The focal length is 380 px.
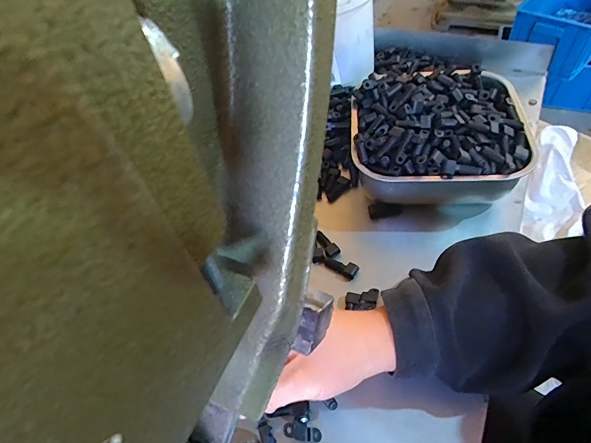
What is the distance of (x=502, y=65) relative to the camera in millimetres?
542

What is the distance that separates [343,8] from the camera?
453 mm

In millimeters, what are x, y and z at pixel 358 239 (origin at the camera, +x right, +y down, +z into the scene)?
(68, 19, 404)

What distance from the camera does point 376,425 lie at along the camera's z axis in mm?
292

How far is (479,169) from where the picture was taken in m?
0.350

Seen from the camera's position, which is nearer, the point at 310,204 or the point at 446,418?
the point at 310,204

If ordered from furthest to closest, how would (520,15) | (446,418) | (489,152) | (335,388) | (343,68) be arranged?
(520,15) → (343,68) → (489,152) → (446,418) → (335,388)

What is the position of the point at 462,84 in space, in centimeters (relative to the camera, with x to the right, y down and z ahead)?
(19.1, -15.7, 43.3)

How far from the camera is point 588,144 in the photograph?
137.3 centimetres

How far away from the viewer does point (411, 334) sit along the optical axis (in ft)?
0.837

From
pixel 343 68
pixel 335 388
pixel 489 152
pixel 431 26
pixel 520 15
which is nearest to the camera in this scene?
pixel 335 388

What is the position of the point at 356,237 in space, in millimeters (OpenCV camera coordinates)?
(66, 17, 406)

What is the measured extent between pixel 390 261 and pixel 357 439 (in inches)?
6.50

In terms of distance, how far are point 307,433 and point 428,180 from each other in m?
0.248

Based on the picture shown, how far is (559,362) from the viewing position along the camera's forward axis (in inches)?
10.55

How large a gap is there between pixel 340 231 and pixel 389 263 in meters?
0.065

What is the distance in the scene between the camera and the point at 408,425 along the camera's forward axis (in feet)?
0.947

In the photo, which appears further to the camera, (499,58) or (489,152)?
(499,58)

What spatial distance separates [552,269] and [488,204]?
13.5cm

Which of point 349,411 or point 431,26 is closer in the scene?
point 349,411

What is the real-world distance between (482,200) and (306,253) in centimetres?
32.0

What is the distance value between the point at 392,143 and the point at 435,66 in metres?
0.263

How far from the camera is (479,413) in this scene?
29.0cm
